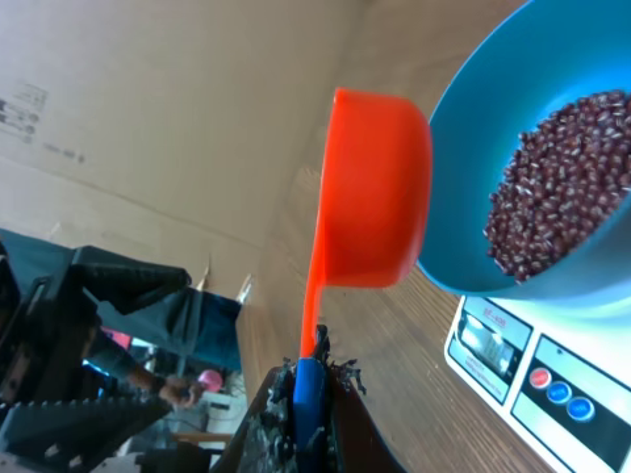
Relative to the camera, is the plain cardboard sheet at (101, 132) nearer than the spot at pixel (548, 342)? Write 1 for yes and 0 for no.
0
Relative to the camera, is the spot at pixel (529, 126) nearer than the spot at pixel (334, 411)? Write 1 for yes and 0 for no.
0
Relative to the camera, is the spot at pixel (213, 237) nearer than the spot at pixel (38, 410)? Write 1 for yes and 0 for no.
0
